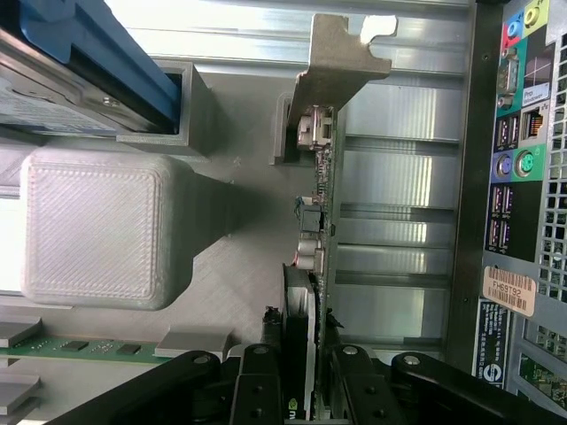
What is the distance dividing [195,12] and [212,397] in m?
0.201

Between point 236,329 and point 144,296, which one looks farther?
point 236,329

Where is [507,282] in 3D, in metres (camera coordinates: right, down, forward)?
(0.112, 0.033, 0.173)

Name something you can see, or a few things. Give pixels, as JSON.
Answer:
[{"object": "gpu", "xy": [318, 176]}]

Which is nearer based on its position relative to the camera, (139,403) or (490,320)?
(139,403)

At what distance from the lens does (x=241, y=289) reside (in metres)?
0.204

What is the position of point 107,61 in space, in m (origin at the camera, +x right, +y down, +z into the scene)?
(-0.050, -0.044, 0.099)

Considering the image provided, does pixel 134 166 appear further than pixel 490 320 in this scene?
No

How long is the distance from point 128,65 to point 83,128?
7.0 cm

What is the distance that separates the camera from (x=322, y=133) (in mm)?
122

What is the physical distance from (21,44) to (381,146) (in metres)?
0.176

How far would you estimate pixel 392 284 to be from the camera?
0.211m

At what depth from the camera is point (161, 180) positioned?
6.0 cm

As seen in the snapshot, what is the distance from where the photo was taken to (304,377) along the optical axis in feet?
0.399

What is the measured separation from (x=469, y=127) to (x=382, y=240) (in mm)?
78

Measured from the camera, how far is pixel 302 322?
12.2 cm

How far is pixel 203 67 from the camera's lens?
0.203 metres

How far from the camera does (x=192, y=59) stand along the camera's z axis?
20.2cm
